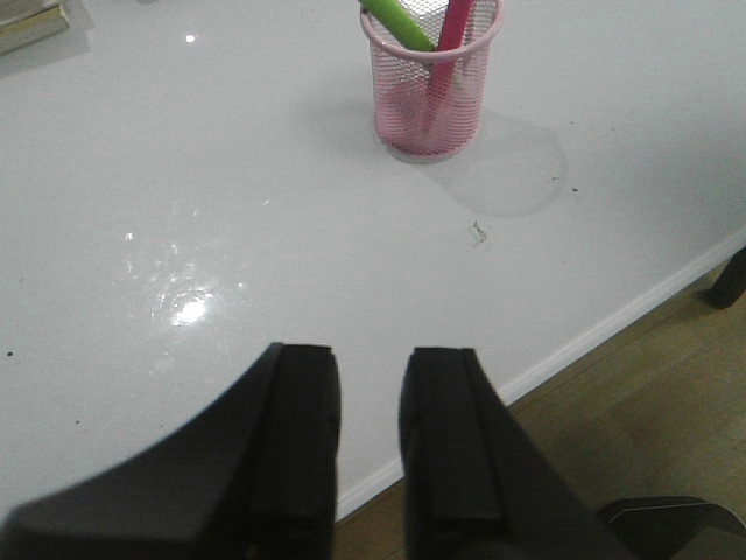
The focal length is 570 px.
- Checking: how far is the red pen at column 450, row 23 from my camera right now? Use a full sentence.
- From the look of it, the red pen at column 450, row 23 is 0.372 m from the camera.
